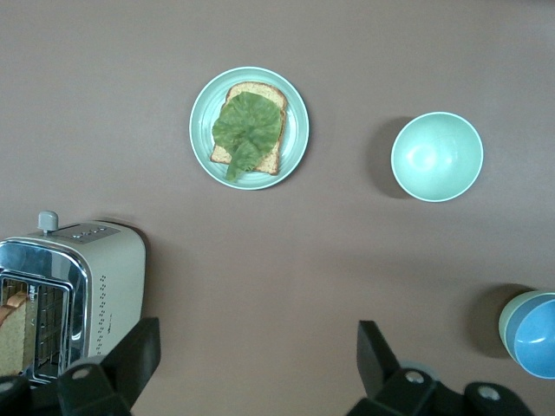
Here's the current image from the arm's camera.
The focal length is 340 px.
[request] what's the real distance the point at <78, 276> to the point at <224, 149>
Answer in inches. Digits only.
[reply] 11.2
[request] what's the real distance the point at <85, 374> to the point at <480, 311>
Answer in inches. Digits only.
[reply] 25.2
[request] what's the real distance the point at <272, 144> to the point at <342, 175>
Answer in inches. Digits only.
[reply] 5.1
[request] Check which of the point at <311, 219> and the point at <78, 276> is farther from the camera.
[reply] point at <311, 219>
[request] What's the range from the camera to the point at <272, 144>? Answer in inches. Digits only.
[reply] 21.7
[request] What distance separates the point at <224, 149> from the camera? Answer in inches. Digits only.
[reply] 22.1
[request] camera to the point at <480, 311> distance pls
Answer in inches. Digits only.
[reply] 22.8
